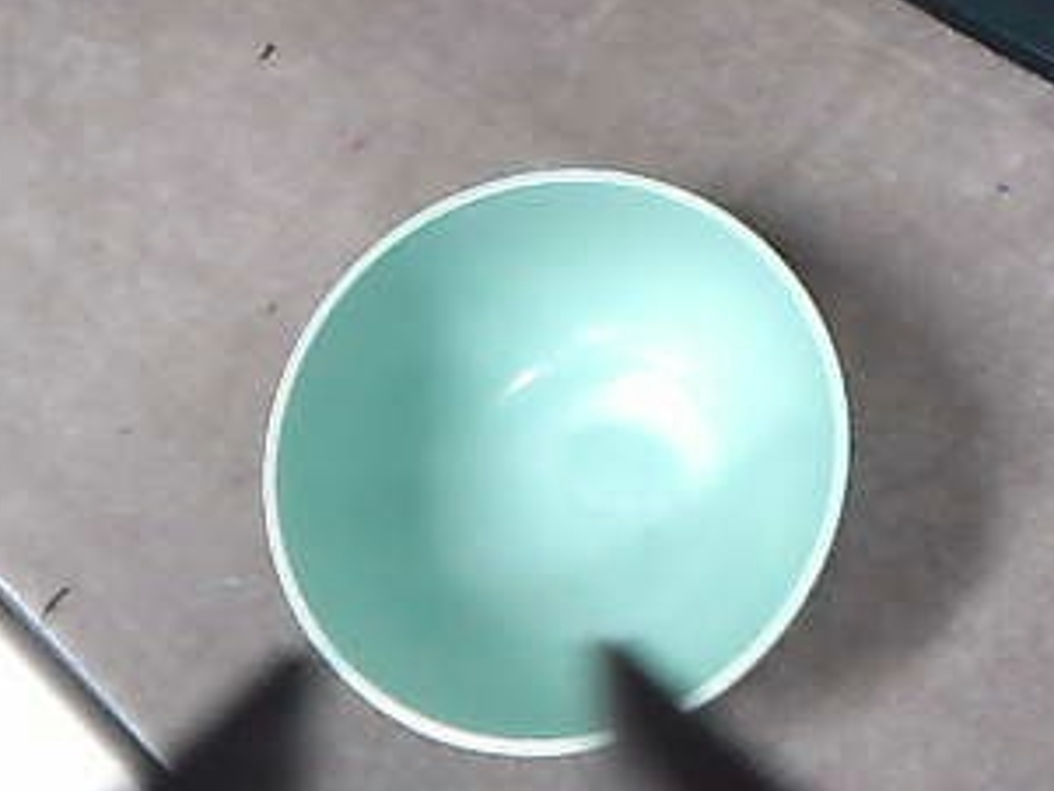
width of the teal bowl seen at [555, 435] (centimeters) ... 11.8
